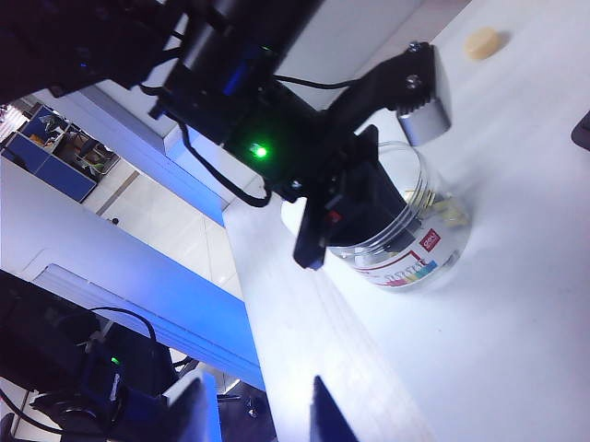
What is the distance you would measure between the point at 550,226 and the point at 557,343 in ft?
0.255

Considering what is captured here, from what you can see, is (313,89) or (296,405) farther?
(313,89)

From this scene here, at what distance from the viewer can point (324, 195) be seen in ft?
0.837

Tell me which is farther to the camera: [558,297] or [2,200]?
[2,200]

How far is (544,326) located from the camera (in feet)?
0.791

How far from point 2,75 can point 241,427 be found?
144.8cm

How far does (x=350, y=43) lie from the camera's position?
687 mm

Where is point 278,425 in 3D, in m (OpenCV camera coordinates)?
(-0.021, 0.201, 0.410)

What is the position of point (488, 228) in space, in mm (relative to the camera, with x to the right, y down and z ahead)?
(135, 7, 302)

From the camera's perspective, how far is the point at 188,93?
0.803 feet

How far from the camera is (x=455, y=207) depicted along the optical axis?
30.1 cm

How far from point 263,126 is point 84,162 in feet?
17.461

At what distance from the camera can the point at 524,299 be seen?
0.844 ft

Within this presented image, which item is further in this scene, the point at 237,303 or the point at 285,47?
the point at 237,303

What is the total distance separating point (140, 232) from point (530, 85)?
139.65 inches

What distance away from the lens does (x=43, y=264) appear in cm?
67.4

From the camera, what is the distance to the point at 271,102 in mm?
254

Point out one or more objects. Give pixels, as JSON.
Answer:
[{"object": "round transparent plastic box", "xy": [415, 244]}]
